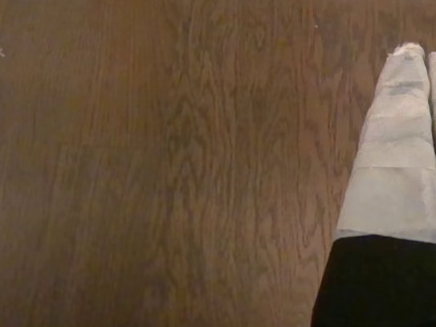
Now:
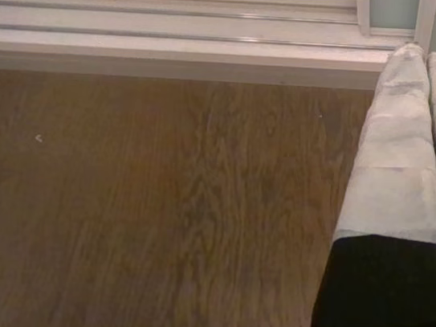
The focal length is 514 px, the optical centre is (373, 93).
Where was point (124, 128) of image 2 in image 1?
[96, 40]
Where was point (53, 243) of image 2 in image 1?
[31, 169]
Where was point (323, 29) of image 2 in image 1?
out of view
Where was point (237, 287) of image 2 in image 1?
[230, 214]
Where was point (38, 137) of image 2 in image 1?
[1, 52]
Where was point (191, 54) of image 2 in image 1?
out of view
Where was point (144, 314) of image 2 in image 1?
[135, 242]
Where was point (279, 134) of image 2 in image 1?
[269, 48]
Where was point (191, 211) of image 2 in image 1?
[177, 134]
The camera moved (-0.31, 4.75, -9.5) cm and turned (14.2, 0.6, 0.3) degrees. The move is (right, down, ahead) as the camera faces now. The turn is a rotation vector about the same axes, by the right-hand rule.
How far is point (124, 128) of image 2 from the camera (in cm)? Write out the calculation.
In image 1: (96, 40)
Lens distortion: small
With the camera's turn undone = (96, 40) rotated by (-14.2, -0.6, -0.3) degrees = (87, 170)
Disparity in y = 170 - 128 = 42 px
Pixels from centre = 170 - 93 = 77 px
Depth = (focal length * move down - pixels from centre * move ahead) / disparity = (514 * 4.75 - 77 * (-9.5)) / 42 = (2441.5 - (-731.5)) / 42 = 3173 / 42 = 75.5 cm
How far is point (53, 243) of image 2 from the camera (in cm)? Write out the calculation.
In image 1: (31, 169)
Lens distortion: too large to triangulate
Estimated depth ~ 69.0 cm
